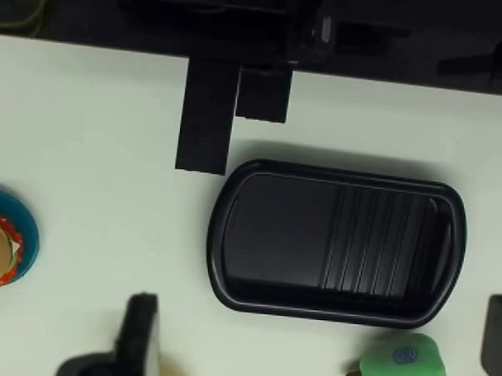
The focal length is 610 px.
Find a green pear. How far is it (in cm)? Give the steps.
Location: (407, 367)
Edge pixels: (359, 357), (445, 369)
Size in pixels = sqrt((445 - 359)**2 + (369 - 357)**2) = 87 px
Real size ~ 8.4 cm
Distance from the camera = focal length * real size / size in pixels = 610 * 8.4 / 87 = 58.9 cm
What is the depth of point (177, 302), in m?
0.633
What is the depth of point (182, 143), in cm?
59.8
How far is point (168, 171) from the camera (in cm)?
60.2
